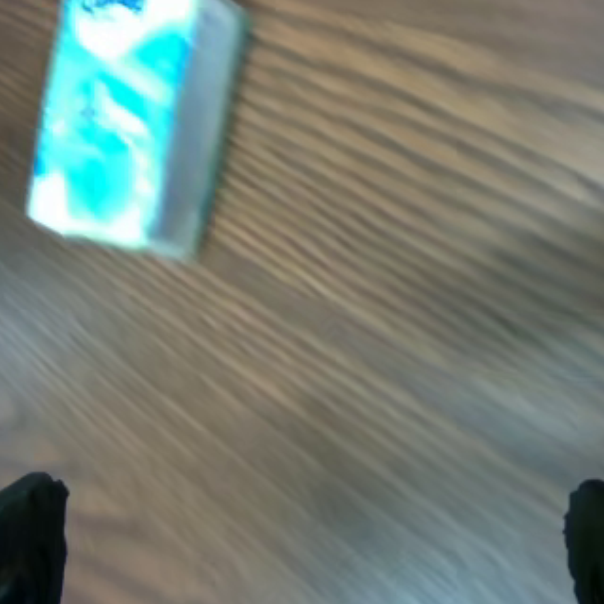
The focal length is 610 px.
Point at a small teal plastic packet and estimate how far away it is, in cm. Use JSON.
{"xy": [153, 31], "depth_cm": 16.0}
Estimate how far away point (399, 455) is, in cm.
15.1
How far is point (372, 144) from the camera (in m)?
0.16
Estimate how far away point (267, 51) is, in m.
0.18
